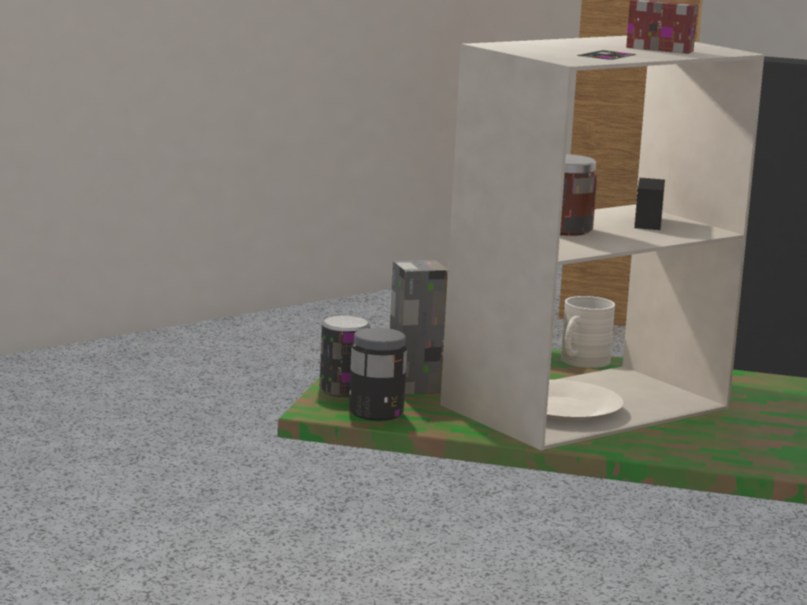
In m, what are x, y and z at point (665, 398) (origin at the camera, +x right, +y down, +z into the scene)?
(0.406, 0.148, 2.928)

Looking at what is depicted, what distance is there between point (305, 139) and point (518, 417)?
306.9cm

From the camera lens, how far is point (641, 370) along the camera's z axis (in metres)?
3.05

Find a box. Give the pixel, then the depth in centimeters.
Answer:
[661, 26], 273.8 centimeters

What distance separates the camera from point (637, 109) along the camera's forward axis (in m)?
5.58

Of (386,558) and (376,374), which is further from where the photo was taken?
(386,558)

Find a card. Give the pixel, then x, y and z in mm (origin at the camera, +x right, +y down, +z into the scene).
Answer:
[606, 54], at (287, -351, 2674)

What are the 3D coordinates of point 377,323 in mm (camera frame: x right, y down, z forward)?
(-77, 62, 5650)

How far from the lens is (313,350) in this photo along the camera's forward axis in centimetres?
534.9

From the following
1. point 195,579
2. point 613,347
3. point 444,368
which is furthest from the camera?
point 613,347

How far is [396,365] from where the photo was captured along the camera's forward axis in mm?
2753

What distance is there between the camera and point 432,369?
2901 mm

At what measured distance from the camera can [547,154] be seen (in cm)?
259.6

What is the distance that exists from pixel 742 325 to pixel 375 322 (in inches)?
46.64

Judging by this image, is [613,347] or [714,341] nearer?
[714,341]

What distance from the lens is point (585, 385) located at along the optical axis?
9.556 ft

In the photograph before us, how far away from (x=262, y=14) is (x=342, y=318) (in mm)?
2732

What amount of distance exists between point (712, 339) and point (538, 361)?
1.245 feet

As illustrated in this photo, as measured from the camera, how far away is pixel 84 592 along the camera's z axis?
12.105ft
